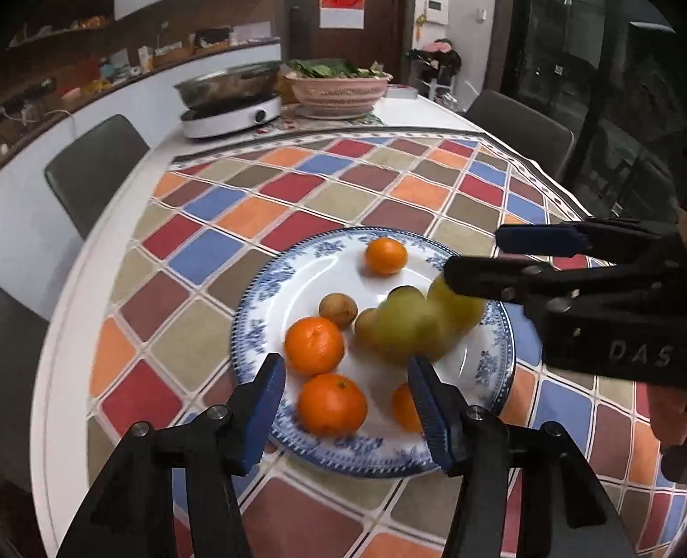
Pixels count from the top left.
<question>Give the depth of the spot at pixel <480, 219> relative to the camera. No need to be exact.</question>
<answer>0.31 meters</answer>
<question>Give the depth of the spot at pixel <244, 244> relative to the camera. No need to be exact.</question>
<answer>0.28 meters</answer>
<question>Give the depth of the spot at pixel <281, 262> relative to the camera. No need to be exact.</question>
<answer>0.24 meters</answer>
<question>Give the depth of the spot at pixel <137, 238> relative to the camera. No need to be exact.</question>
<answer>0.29 meters</answer>
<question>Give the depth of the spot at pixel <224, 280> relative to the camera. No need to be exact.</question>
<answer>0.24 meters</answer>
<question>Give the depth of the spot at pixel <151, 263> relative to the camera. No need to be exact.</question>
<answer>0.26 meters</answer>
